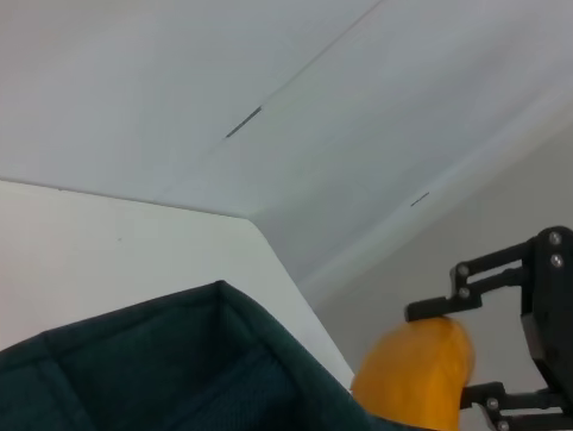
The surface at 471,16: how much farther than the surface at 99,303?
19.6cm.
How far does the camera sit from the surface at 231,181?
75.4cm.
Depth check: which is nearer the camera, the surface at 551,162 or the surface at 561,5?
The surface at 561,5.
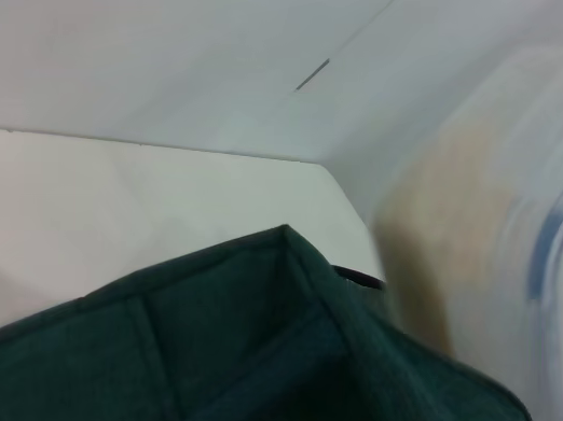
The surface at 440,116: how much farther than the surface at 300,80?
33.1cm.
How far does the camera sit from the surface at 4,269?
37.6cm.
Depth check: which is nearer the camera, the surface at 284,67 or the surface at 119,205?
The surface at 119,205.
